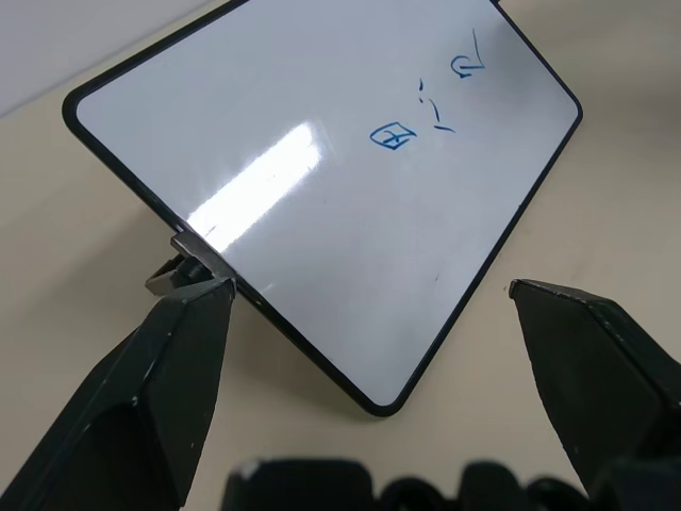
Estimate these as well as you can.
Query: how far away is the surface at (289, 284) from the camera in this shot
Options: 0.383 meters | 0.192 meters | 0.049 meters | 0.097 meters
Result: 0.192 meters
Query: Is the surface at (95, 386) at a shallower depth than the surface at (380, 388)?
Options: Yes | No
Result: Yes
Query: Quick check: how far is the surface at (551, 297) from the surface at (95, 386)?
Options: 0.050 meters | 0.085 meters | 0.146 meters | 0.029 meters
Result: 0.085 meters
